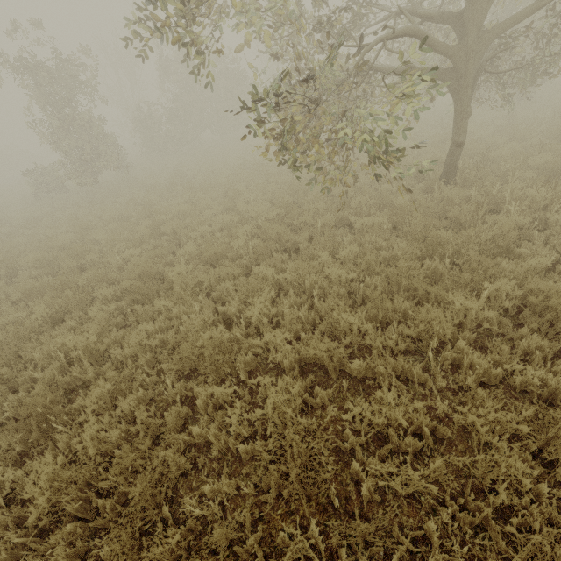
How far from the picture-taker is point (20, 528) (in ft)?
10.7

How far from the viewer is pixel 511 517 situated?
103 inches

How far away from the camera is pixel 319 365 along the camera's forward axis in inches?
169

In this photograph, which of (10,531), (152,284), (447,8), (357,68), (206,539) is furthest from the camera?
(447,8)

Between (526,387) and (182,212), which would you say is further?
(182,212)

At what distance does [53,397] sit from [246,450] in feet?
9.66

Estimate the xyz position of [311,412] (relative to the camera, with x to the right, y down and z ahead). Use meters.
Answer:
(0.42, 1.77, 3.77)

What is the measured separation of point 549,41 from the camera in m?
7.16

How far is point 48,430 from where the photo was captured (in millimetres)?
4133

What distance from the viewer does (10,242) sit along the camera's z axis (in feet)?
34.7

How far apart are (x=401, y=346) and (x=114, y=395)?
420 centimetres

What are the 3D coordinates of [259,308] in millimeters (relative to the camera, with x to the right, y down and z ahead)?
(-353, 473, 4805)

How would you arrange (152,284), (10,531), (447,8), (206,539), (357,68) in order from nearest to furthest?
(206,539) → (10,531) → (357,68) → (152,284) → (447,8)

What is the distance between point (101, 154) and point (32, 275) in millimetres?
9130

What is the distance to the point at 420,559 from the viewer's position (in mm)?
2496

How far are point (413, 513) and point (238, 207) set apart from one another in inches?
329

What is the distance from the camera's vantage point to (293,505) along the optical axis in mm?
2982

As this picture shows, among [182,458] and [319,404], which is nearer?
[182,458]

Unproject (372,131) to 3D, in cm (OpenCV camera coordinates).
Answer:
(157, -252, 476)

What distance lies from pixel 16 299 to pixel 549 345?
11375 mm

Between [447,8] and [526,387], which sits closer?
[526,387]

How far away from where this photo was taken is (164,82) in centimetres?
2245

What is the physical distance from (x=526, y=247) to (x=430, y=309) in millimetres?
2929
